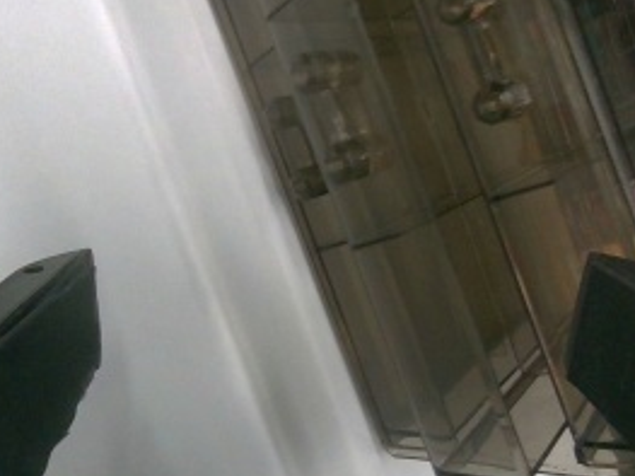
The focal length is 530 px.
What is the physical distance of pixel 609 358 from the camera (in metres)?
0.09

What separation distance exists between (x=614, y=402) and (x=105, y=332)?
0.392ft

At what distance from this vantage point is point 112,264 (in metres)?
0.15

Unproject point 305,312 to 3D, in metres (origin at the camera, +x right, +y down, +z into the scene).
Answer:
(-0.005, 0.027, 0.191)

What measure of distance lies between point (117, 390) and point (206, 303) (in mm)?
38

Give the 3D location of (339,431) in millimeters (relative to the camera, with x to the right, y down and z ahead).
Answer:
(8, 70, 190)

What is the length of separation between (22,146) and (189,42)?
72mm

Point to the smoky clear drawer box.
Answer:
(445, 233)

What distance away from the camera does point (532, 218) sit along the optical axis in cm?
13.9

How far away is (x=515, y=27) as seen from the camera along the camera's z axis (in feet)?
0.42

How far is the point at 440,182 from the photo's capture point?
15.2cm

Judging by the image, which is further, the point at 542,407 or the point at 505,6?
the point at 542,407

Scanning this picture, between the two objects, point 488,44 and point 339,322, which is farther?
point 339,322

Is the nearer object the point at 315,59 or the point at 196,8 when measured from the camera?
the point at 315,59

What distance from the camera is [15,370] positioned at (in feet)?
0.21

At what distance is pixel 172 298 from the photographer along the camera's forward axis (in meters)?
0.16

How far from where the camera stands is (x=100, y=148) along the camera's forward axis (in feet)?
0.50

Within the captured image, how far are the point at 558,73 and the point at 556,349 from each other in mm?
68
